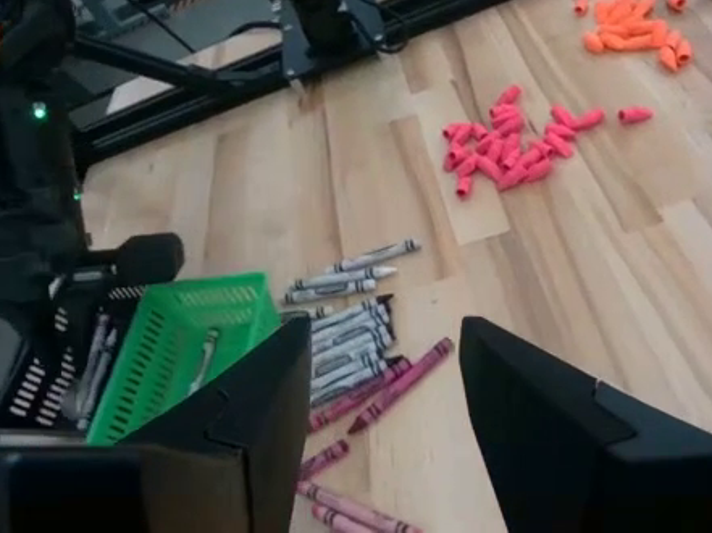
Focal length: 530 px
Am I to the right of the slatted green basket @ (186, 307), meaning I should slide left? Yes
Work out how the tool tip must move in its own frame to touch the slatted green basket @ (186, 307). 13.7 centimeters to the left, 14.2 centimeters down, 28.7 centimeters forward
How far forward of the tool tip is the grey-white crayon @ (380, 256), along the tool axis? 29.8 centimeters
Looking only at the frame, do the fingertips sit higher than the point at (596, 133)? No
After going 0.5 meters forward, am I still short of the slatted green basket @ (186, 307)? No
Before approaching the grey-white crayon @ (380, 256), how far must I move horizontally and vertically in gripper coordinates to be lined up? 2.1 centimeters to the right, 10.1 centimeters down
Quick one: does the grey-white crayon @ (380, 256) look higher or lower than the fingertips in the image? Higher
